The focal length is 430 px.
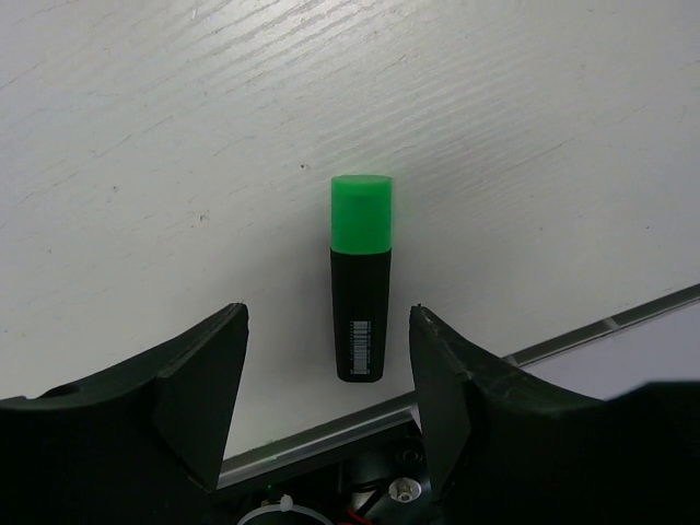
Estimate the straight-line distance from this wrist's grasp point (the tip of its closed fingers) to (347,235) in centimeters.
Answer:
4.9

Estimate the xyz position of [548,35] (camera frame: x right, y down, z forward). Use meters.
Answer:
(0.082, -0.092, 0.169)

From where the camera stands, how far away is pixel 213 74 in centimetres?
17.8

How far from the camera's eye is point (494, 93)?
177 millimetres

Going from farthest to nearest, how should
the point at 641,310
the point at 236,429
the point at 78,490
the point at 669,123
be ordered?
the point at 236,429
the point at 641,310
the point at 669,123
the point at 78,490

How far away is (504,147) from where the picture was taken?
0.18 m

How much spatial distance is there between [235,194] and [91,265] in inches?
3.32

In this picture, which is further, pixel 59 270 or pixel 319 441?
pixel 319 441

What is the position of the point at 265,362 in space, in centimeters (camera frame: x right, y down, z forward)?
(-4.1, 5.2, 23.1)

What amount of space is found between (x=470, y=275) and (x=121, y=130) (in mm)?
173

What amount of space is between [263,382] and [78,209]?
12.7cm

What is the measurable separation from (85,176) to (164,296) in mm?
67

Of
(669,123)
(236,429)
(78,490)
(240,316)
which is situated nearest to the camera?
(78,490)

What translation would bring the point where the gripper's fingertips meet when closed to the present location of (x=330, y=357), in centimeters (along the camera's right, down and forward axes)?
(0.0, 3.1, 7.9)

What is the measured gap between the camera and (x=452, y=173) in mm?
190

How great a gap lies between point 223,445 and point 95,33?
0.17 m

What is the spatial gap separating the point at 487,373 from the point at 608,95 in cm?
15.3

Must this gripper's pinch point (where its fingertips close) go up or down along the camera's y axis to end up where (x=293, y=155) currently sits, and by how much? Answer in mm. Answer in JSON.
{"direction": "up", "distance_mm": 66}

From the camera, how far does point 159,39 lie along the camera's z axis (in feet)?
0.57

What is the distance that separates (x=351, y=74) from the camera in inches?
6.95

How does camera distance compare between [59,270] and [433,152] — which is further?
[59,270]

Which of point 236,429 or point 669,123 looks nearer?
point 669,123

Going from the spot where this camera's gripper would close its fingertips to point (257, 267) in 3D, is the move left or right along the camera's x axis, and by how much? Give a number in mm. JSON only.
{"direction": "left", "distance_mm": 36}

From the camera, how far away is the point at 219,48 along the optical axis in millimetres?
174

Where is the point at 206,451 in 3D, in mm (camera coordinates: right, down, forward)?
(-34, 46, 107)

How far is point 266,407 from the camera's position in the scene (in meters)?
0.24

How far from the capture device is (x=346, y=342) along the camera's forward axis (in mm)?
209
